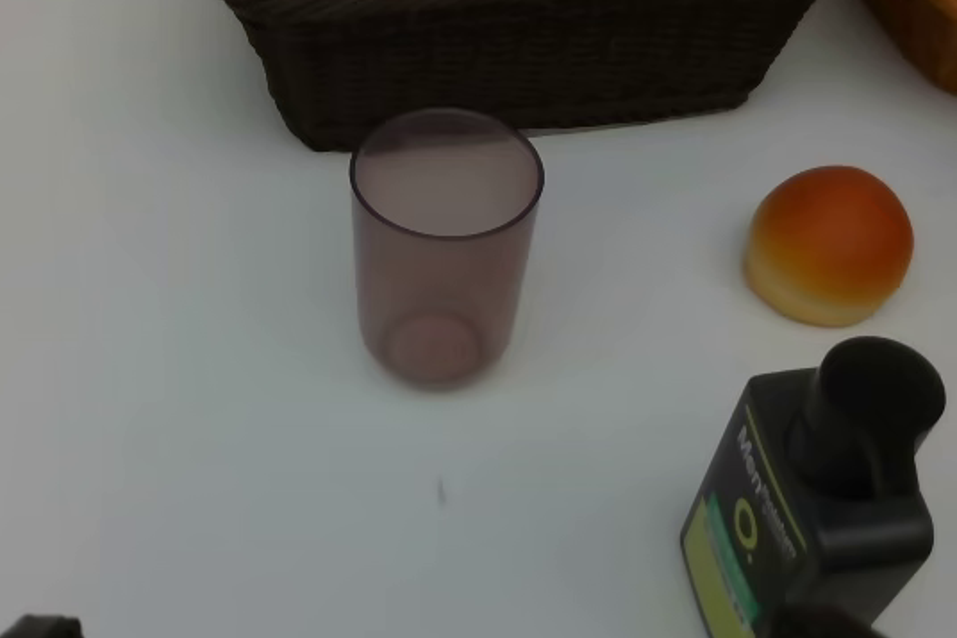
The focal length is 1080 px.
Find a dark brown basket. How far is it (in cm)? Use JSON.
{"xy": [529, 36], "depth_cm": 47.1}
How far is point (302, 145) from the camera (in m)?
0.522
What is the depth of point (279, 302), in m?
0.459
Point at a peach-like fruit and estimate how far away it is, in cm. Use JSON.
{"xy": [831, 242], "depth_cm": 43.0}
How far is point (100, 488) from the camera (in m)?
0.401
